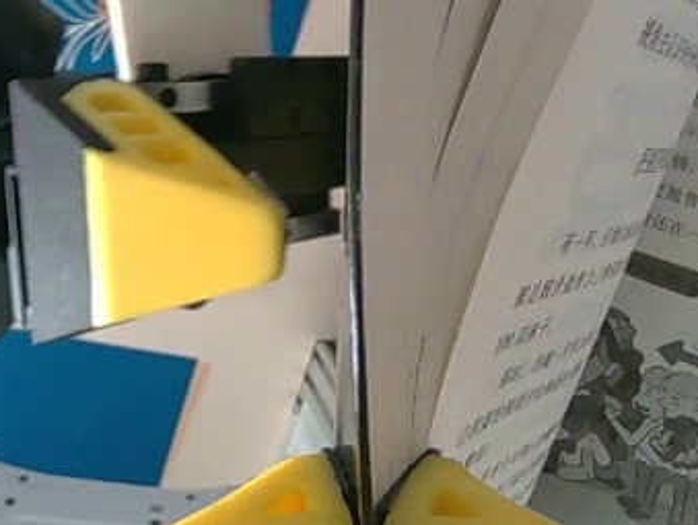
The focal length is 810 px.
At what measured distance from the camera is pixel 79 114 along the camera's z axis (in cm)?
16.3

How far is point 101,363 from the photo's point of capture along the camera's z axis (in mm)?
843

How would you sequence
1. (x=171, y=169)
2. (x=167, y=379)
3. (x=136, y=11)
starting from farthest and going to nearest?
1. (x=167, y=379)
2. (x=136, y=11)
3. (x=171, y=169)

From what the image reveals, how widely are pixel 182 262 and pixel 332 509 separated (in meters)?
0.085

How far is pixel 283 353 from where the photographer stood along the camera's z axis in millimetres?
910

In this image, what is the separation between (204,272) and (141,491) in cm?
43.4

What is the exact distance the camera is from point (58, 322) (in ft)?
0.571

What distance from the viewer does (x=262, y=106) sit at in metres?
0.235

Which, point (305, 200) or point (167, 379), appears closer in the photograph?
point (305, 200)

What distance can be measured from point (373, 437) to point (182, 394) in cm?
83.4

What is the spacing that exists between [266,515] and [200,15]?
186 millimetres

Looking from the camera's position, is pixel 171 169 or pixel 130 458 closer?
pixel 171 169

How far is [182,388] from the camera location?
2.893 ft

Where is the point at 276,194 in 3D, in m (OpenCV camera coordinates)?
(-0.023, -0.021, 0.254)

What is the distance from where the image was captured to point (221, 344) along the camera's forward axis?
0.879 metres

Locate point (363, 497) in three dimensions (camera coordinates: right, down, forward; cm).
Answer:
(0.1, 2.2, 7.7)

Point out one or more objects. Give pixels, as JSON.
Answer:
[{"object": "pages", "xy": [676, 91]}]

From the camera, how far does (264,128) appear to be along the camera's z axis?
23.9cm
